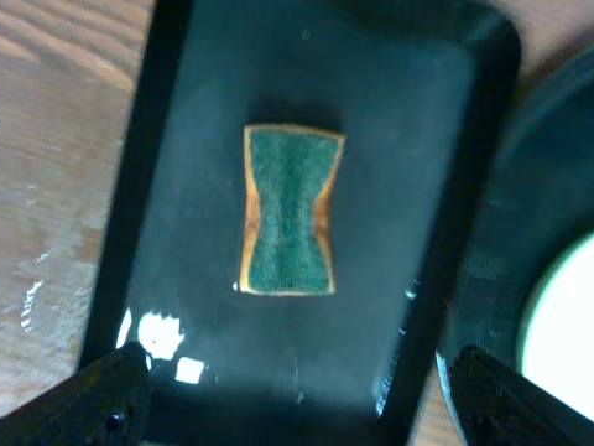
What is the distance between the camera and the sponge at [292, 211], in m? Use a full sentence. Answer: The depth of the sponge at [292, 211] is 0.220 m.
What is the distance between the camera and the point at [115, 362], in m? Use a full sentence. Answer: The depth of the point at [115, 362] is 0.081 m.
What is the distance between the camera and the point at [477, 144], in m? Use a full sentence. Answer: The depth of the point at [477, 144] is 0.237 m.
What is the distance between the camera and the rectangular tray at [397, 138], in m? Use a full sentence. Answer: The depth of the rectangular tray at [397, 138] is 0.245 m.
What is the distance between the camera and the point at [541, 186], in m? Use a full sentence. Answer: The depth of the point at [541, 186] is 0.256 m.
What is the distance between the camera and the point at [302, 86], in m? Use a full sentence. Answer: The depth of the point at [302, 86] is 0.236 m.
